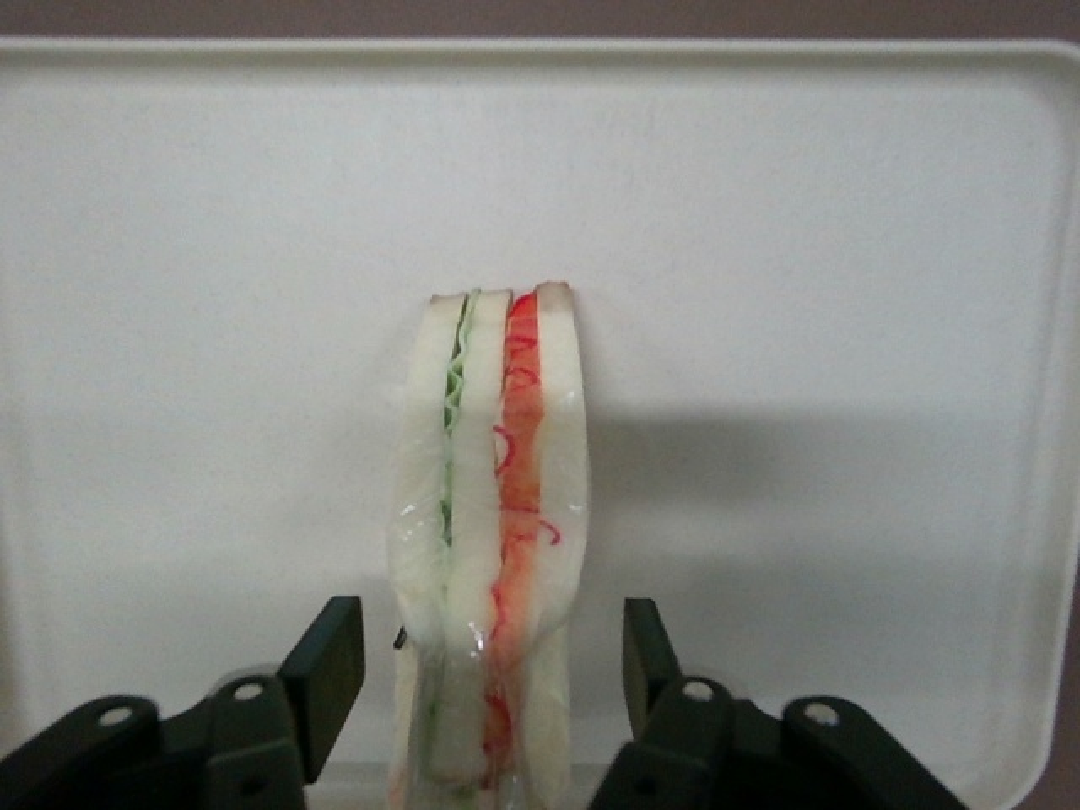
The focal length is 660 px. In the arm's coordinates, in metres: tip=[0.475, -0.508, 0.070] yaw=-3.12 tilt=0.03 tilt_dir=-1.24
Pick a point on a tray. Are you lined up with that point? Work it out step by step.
Tray: pixel (815, 245)
Spot straight below the gripper: (496, 623)
Error right in the picture ≈ 0.100 m
Error up in the picture ≈ 0.098 m
Picture right, in the arm's axes = (cos(yaw), sin(yaw)) = (cos(-3.12), sin(-3.12)) = (-1.000, -0.022)
Picture up, in the arm's axes = (-sin(yaw), cos(yaw)) = (0.022, -1.000)
Move = error right * picture right + error up * picture up = 0.100 * (-1.000, -0.022) + 0.098 * (0.022, -1.000) = (-0.098, -0.100) m
Target = tip + move = (0.475, -0.508) + (-0.098, -0.100) = (0.377, -0.608) m
Distance to move = sqrt((-0.098)^2 + (-0.100)^2) = 0.140 m
Lined up (within 0.02 m)? 0.140 >= 0.02, so no
